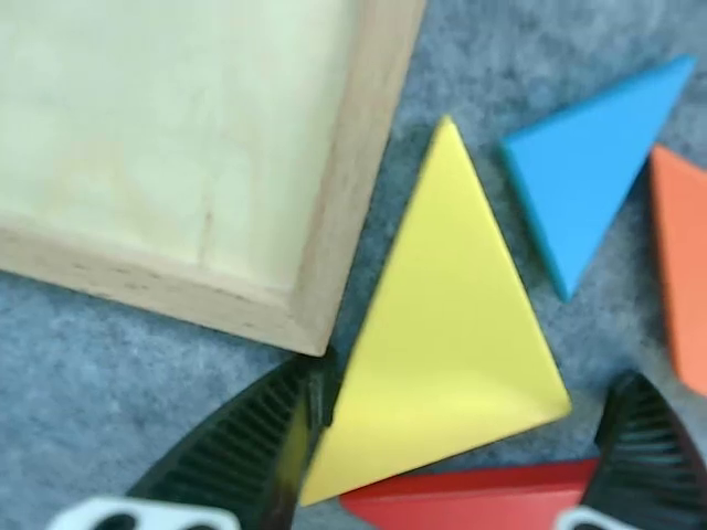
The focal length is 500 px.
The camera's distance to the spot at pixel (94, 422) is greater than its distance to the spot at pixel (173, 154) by three centimetres.
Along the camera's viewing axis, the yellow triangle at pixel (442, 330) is ten centimetres out.
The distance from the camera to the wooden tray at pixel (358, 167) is nine centimetres.
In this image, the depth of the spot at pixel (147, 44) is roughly eight centimetres.
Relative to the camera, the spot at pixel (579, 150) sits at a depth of eight centimetres.
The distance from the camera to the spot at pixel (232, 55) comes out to nine centimetres.
